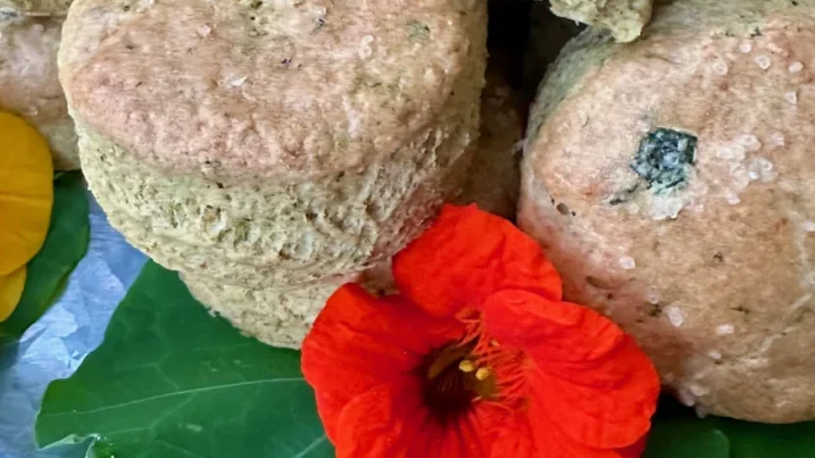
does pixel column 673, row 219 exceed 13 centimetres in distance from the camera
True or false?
true
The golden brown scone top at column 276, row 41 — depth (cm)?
22.6 centimetres
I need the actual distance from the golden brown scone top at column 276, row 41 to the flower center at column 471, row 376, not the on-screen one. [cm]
5.4 centimetres
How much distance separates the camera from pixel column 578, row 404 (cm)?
22.6 centimetres
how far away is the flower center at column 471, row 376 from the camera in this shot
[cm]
24.0 centimetres
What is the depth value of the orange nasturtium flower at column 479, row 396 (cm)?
24.0 centimetres
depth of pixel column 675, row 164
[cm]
22.5 centimetres
